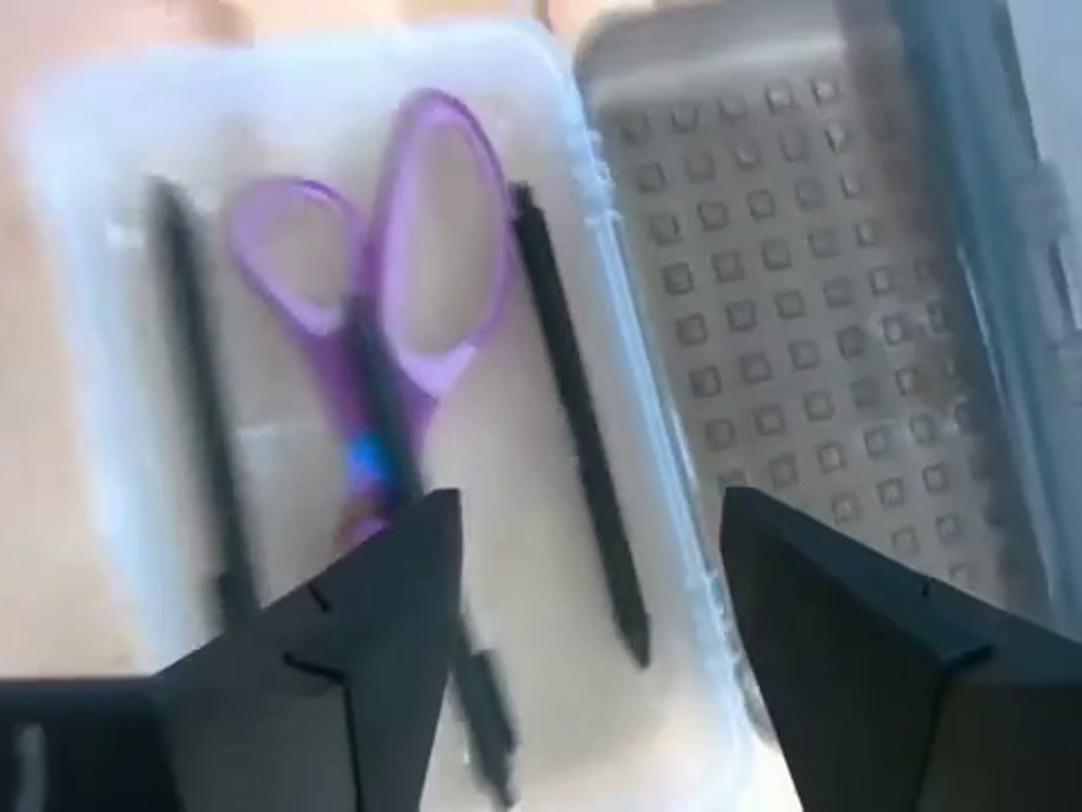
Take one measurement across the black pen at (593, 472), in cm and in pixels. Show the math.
True size ≈ 14.8 cm
Edge pixels: (520, 186), (644, 666)
Size in the image = √((644 - 520)² + (666 - 186)²) = 496 px
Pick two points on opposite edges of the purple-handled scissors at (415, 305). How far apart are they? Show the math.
True size ≈ 6.6 cm
Edge pixels: (302, 349), (517, 267)
Size in the image = √((517 - 302)² + (349 - 267)²) = 230 px
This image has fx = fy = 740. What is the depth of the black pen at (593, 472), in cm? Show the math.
Depth = focal length × true size / size in the image = 740 × 14.8 / 496 = 22.1 cm
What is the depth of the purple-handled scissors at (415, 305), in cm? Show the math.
Depth = focal length × true size / size in the image = 740 × 6.6 / 230 = 21.2 cm
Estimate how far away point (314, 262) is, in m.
0.204
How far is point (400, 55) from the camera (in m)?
0.219
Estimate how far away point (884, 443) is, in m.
0.243
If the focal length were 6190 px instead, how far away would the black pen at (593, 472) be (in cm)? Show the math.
Depth = focal length × true size / size in the image = 6190 × 14.8 / 496 = 184.7 cm
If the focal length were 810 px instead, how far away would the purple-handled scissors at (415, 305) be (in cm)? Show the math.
Depth = focal length × true size / size in the image = 810 × 6.6 / 230 = 23.2 cm
